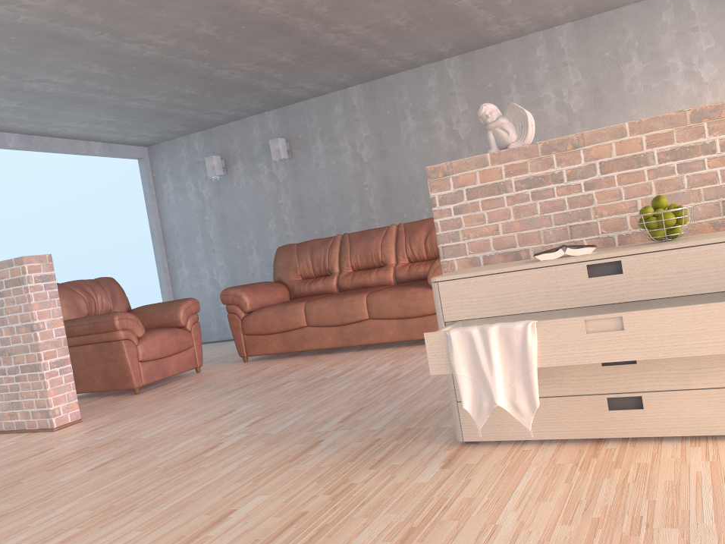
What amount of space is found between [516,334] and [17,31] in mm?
3813

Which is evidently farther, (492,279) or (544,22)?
(544,22)

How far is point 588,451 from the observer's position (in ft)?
6.98

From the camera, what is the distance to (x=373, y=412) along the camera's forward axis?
124 inches

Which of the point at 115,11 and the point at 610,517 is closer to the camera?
the point at 610,517

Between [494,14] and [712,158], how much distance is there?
346 centimetres

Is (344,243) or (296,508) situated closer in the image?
(296,508)

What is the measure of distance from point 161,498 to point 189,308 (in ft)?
10.7

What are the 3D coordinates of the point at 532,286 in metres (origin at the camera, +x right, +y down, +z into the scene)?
(0.57, 0.05, 2.23)

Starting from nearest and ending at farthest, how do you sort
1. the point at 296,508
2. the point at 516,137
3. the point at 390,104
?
the point at 296,508
the point at 516,137
the point at 390,104

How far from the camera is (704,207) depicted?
240 centimetres

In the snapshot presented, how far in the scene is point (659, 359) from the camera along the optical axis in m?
2.08

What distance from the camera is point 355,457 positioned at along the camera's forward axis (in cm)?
248

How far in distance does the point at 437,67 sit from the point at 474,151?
90 centimetres

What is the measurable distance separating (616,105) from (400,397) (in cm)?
382

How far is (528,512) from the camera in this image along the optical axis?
5.73 ft

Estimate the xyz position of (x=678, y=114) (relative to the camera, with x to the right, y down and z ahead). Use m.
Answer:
(1.13, -0.56, 2.41)

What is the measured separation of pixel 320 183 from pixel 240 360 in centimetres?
223

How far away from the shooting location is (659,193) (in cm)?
246

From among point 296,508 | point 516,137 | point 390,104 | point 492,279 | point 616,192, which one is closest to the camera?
point 296,508

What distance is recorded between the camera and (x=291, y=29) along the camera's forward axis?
4.99 metres

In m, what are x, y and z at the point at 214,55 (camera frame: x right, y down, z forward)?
(-1.15, -1.70, 5.28)

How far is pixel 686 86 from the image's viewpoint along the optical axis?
18.4ft
